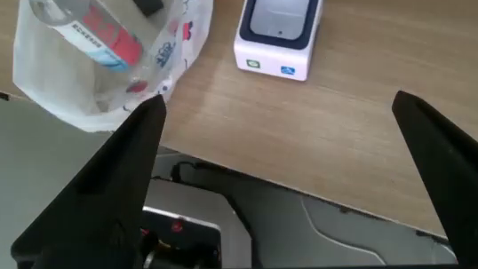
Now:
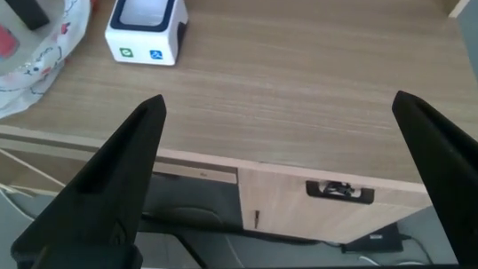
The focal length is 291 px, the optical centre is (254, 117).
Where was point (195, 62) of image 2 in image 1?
[326, 77]
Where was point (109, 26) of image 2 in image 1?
[239, 35]
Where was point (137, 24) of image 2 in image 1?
[271, 35]
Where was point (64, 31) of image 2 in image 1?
[187, 35]
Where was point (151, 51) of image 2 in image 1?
[283, 67]
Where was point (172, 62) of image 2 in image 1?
[303, 78]
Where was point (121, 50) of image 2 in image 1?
[248, 61]
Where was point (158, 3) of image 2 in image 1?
[295, 1]
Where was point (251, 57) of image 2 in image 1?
[397, 76]
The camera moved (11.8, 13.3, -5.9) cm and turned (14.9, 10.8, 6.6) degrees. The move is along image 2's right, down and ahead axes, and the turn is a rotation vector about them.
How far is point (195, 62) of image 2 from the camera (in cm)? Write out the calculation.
Same point in image 1: (326, 77)
Lens distortion: small
Corrected for the turn = (326, 77) rotated by (-14.9, -10.8, -6.6) degrees = (269, 149)
Shift in y = 149 - 62 = 87 px
Pixels from centre = 149 - 117 = 32 px
Depth = (focal length × move down - pixels from centre × move ahead) / shift = (291 × 13.3 - 32 × (-5.9)) / 87 = (3870.3 - (-188.8)) / 87 = 4059.1 / 87 = 46.7 cm
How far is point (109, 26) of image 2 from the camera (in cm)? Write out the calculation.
Same point in image 1: (239, 35)
Lens distortion: small
Corrected for the turn = (239, 35) rotated by (-14.9, -10.8, -6.6) degrees = (179, 117)
Shift in y = 117 - 26 = 91 px
Pixels from centre = 117 - 117 = 0 px
Depth = (focal length × move down - pixels from centre × move ahead) / shift = (291 × 13.3 - 0 × (-5.9)) / 91 = (3870.3 - 0) / 91 = 3870.3 / 91 = 42.5 cm
